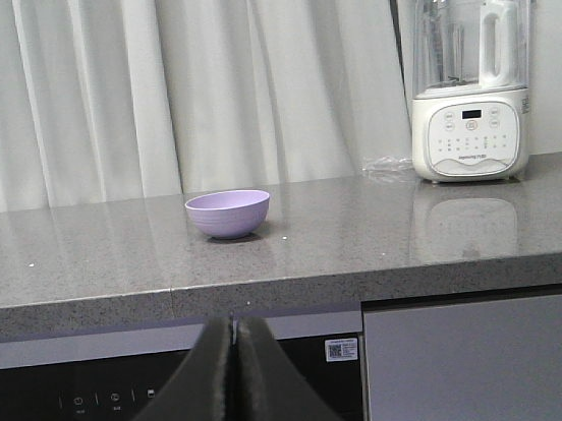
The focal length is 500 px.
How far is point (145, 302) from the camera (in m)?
0.60
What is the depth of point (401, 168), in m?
1.18
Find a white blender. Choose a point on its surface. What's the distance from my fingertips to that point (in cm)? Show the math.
Where the fingertips would meet: pixel (236, 353), depth ≈ 12.0 cm
White blender: pixel (470, 92), depth ≈ 95.0 cm
Forward = object depth − fingertip depth = 95.0 − 12.0 = 83.0 cm
Right of the fingertips ≈ 43.9 cm
Down from the fingertips ≈ -28.5 cm
Total distance = √(forward² + right² + down²) = √(83.0² + 43.9² + (-28.5)²) = 98.1 cm
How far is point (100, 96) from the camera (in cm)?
116.7
